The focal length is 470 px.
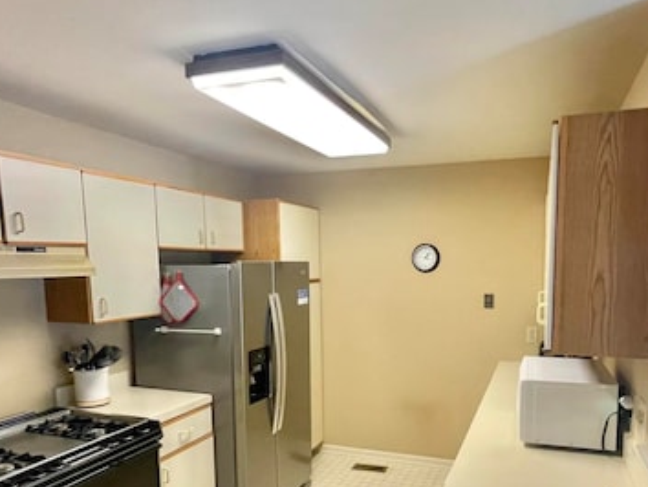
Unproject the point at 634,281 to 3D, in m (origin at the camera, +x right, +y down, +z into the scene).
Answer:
(0.97, 0.12, 1.35)

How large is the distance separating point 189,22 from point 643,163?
58.1 inches

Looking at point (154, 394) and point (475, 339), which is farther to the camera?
point (475, 339)

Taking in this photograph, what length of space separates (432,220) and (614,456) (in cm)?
233

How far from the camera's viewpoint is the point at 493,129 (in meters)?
2.73

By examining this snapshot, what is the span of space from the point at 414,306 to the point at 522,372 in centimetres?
185

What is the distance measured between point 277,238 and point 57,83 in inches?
63.3

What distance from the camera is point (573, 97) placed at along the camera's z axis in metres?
2.20

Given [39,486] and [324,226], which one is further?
[324,226]

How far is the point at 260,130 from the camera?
2.89 meters

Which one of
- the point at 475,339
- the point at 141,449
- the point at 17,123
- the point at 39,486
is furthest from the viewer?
the point at 475,339

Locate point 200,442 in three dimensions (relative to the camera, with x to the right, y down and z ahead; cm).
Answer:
(-69, 116, 266)

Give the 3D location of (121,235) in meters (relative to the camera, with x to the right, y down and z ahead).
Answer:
(-1.02, 0.00, 2.64)

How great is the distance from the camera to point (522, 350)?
3.37 m

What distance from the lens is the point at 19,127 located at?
2.58m

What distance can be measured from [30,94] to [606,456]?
2.94 meters

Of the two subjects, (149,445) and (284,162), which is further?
(284,162)

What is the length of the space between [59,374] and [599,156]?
9.08 feet

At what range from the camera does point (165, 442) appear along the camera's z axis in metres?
2.43

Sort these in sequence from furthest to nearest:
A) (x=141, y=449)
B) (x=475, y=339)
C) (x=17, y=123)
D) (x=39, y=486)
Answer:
(x=475, y=339), (x=17, y=123), (x=141, y=449), (x=39, y=486)

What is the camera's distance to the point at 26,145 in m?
2.60

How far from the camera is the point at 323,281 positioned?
4.10 m

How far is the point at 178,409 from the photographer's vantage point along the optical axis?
2.53m
